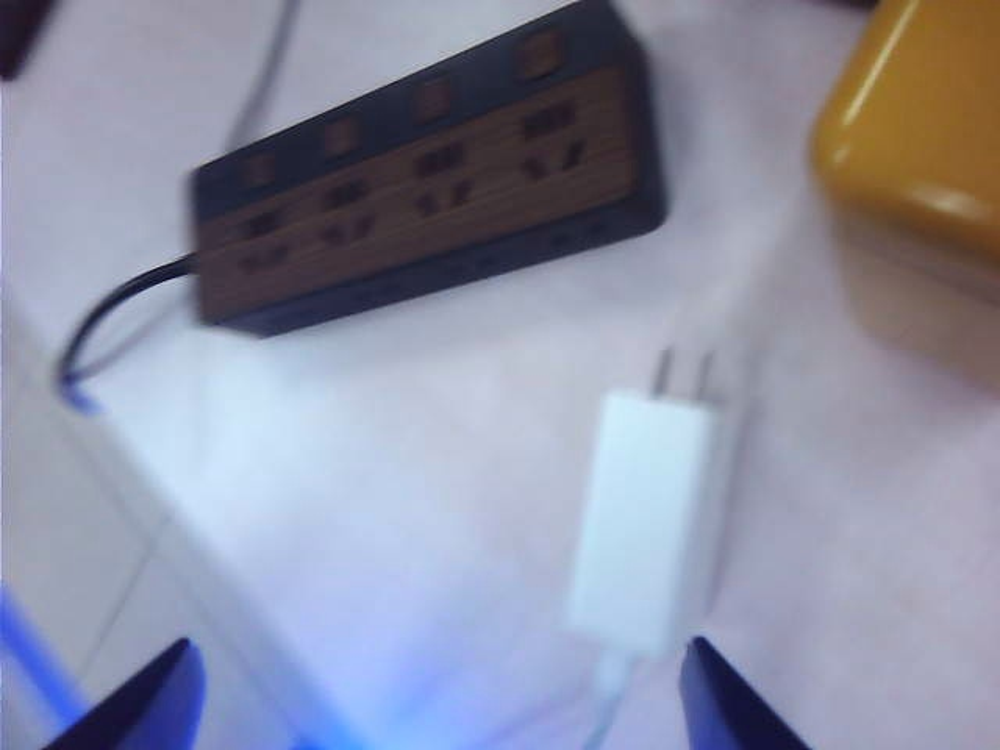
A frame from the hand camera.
Centering the claw on the power strip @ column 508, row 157 means moving it 5mm to the right and 20mm up.
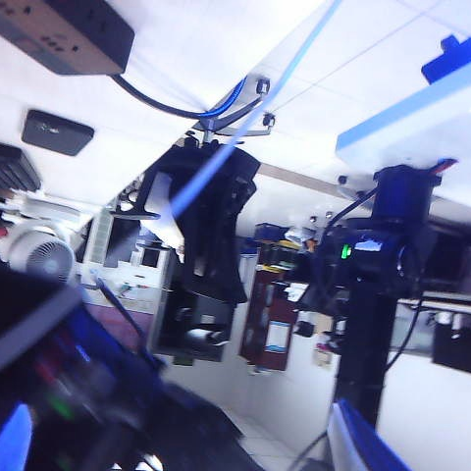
Centering the claw on the power strip means moving it 91mm to the left and 37mm up.
